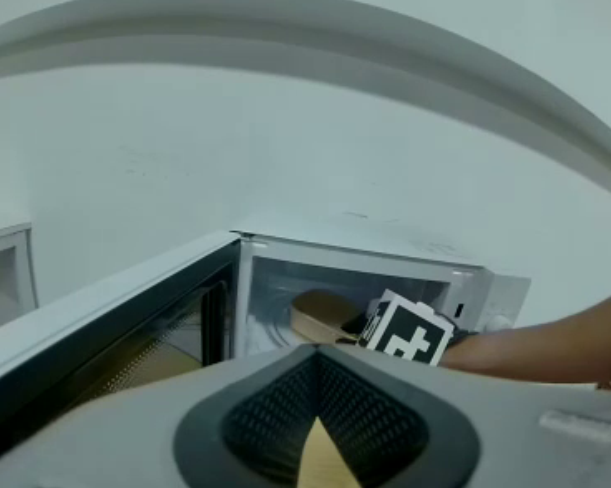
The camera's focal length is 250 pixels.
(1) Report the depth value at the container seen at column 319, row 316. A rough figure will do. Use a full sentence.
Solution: Looking through the camera, the container seen at column 319, row 316 is about 0.44 m away.
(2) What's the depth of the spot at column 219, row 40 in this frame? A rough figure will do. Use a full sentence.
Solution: Measured from the camera, the spot at column 219, row 40 is 0.55 m away.
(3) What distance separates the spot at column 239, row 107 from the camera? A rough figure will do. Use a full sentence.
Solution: The camera's distance to the spot at column 239, row 107 comes out to 0.61 m.
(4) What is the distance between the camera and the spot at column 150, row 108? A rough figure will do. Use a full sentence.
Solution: The picture puts the spot at column 150, row 108 at a depth of 0.60 m.
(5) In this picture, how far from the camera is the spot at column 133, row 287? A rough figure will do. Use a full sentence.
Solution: From the viewpoint of this photo, the spot at column 133, row 287 is 0.14 m away.
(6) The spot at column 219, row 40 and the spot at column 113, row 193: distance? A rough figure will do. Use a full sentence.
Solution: The distance from the spot at column 219, row 40 to the spot at column 113, row 193 is 0.56 m.
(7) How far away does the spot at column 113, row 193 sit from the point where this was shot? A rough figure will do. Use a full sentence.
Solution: From the viewpoint of this photo, the spot at column 113, row 193 is 0.66 m away.
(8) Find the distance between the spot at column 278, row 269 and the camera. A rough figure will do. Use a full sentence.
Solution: The spot at column 278, row 269 lies at roughly 0.61 m from the camera.
